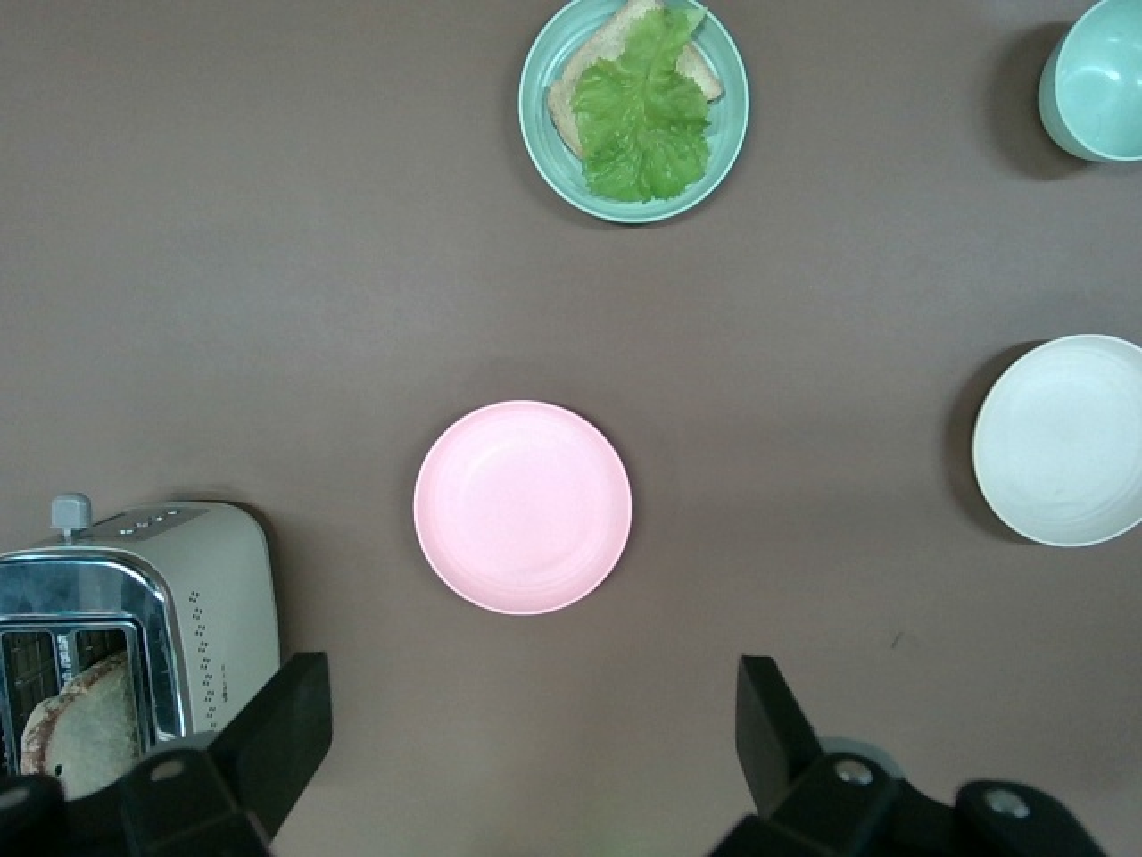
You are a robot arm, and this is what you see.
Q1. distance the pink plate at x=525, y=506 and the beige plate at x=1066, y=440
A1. roughly 51.2 centimeters

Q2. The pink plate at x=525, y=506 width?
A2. roughly 20.4 centimeters

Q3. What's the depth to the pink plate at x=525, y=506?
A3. roughly 65.5 centimeters

